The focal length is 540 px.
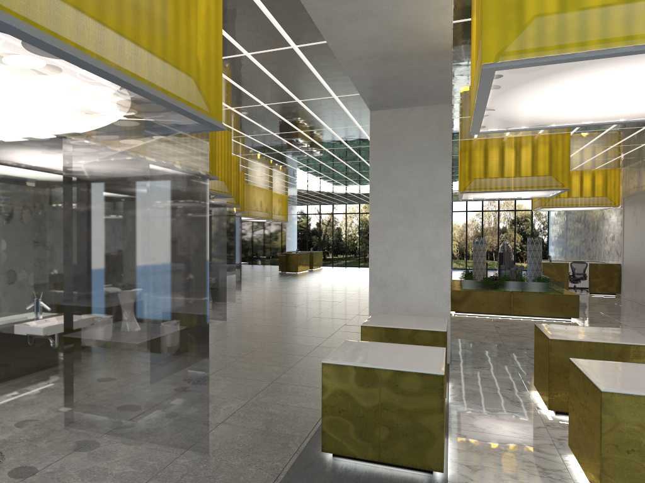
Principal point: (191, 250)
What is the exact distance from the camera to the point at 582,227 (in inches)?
1265

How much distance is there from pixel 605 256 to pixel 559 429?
84.7 ft

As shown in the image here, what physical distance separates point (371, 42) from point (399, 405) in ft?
16.3

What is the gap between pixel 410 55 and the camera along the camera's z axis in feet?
26.7

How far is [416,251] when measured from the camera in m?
11.3

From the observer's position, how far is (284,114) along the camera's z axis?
1428 centimetres

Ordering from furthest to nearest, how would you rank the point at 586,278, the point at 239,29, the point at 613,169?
the point at 586,278 → the point at 613,169 → the point at 239,29

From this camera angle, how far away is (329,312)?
1878 centimetres

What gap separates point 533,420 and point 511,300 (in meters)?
11.6

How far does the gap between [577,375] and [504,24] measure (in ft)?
12.9

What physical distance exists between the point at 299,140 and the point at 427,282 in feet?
26.9

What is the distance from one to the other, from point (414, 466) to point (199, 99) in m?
4.58

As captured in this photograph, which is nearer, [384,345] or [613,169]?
[384,345]

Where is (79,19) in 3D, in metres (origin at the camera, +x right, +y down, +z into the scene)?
(-0.81, -1.68, 3.92)

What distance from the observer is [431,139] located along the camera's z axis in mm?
11181

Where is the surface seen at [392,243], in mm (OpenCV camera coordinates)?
(4315, -129, 11548)

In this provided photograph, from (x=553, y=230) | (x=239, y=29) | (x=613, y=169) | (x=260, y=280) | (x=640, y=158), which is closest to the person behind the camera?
(x=239, y=29)

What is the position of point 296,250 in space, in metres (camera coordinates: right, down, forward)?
(8.39, 0.08, 42.91)

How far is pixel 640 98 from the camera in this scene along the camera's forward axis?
6.00m

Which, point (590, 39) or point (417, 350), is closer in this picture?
point (590, 39)

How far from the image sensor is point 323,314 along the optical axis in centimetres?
1845

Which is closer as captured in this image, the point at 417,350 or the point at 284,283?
the point at 417,350

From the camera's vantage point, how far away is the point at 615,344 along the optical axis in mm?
7420
